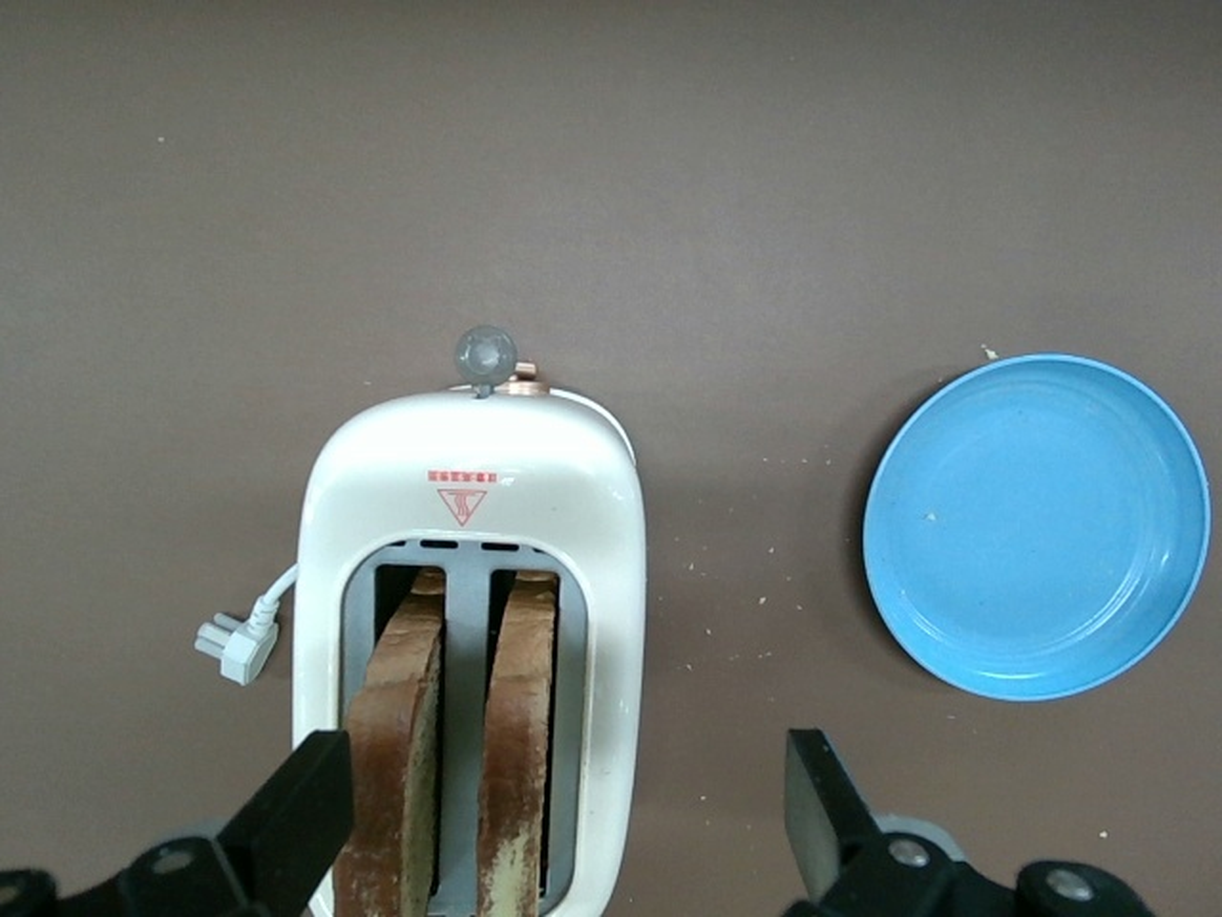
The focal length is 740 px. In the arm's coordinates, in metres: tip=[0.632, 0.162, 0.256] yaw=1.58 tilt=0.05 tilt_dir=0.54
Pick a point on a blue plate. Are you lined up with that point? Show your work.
Blue plate: at (1037, 511)
Where the gripper would land: (583, 601)
Offset right in the image: about 0.263 m
Offset up in the image: about -0.003 m
Image right, in the arm's axes = (cos(yaw), sin(yaw)) = (cos(1.58), sin(1.58)) = (-0.009, 1.000)
Image up, in the arm's axes = (-sin(yaw), cos(yaw)) = (-1.000, -0.009)
Move = offset right * image right + offset up * image up = 0.263 * (-0.009, 1.000) + (-0.003) * (-1.000, -0.009) = (0.001, 0.263) m
New position = tip + move = (0.632, 0.162) + (0.001, 0.263) = (0.633, 0.425) m
Distance to move = sqrt(0.001^2 + 0.263^2) = 0.263 m
Lined up (within 0.02 m)? 0.263 >= 0.02, so no
